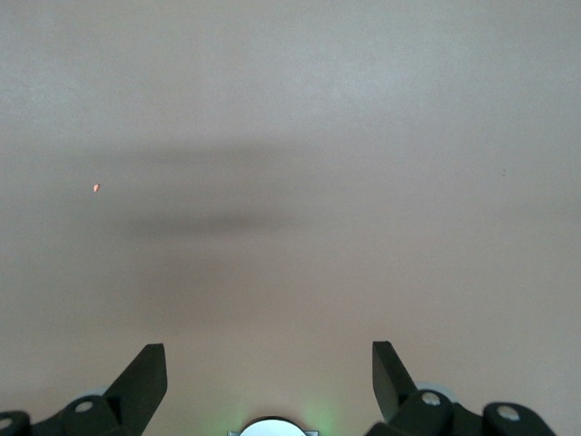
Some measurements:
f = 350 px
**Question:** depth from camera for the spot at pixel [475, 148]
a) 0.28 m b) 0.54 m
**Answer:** b) 0.54 m

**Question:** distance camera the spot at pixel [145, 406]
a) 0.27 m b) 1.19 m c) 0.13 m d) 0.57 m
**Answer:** c) 0.13 m

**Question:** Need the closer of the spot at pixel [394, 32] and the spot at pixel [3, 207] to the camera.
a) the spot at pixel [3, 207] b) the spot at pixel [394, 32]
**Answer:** b) the spot at pixel [394, 32]

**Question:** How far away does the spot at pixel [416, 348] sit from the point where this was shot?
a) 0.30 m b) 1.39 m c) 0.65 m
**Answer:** c) 0.65 m

